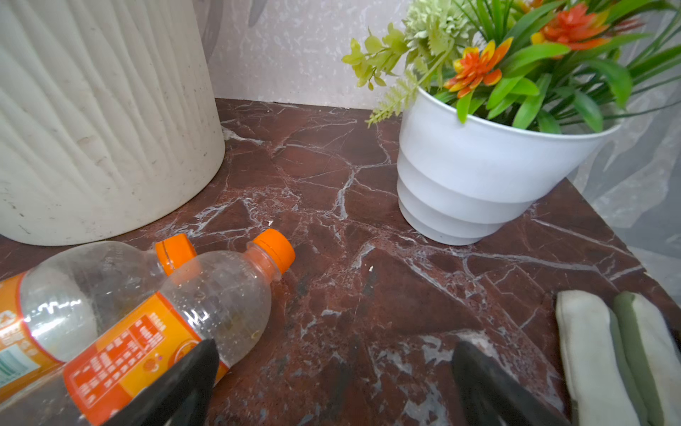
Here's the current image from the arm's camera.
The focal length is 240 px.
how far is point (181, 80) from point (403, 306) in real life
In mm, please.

245 mm

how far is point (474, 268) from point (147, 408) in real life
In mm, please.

222 mm

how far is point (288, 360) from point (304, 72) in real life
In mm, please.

389 mm

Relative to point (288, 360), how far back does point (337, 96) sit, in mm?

257 mm

